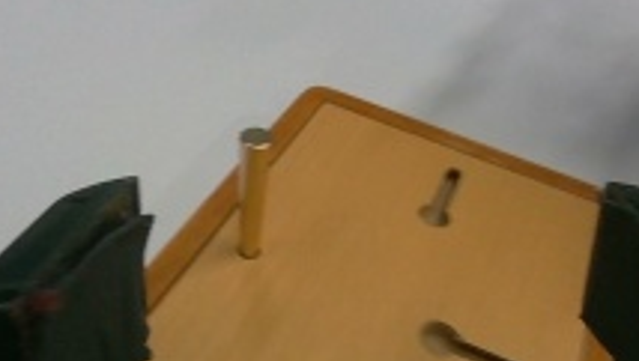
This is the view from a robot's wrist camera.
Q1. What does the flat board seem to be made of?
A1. Wood

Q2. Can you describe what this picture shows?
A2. Dark gripper fingers frame a tan board with a raised rim, which has a shiny upright peg on the left and slotted holes on the right, against a pale grey surface.

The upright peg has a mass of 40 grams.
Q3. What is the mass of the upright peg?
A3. 40 grams

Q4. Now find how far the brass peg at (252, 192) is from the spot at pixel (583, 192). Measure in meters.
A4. 0.116 m

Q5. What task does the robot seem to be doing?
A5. Possibly a peg-in-hole task

